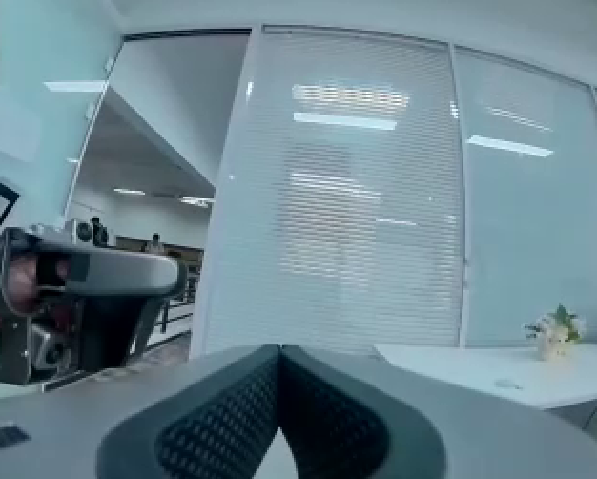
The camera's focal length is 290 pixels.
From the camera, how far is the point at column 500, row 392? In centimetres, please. 62 cm
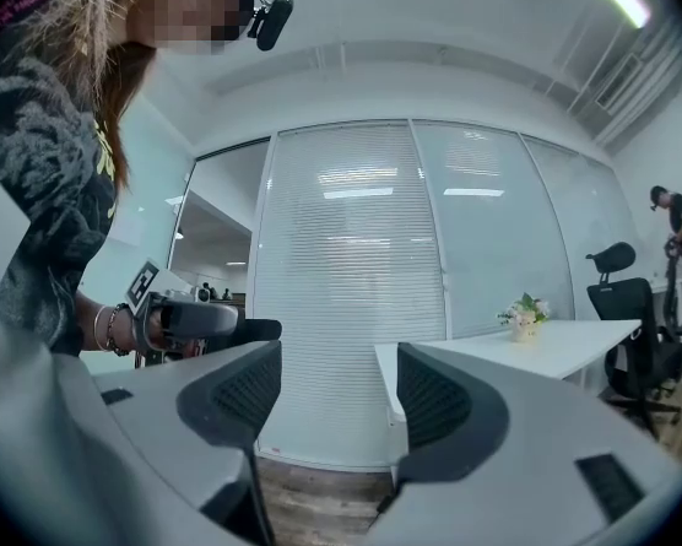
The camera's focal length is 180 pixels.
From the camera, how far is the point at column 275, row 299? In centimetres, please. 103 cm
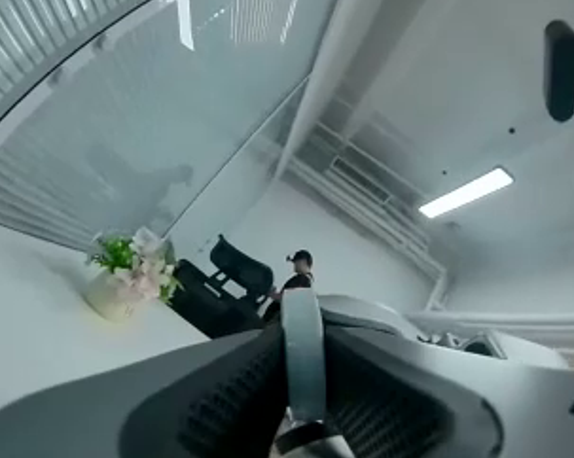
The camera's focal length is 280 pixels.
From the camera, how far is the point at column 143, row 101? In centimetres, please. 60 cm
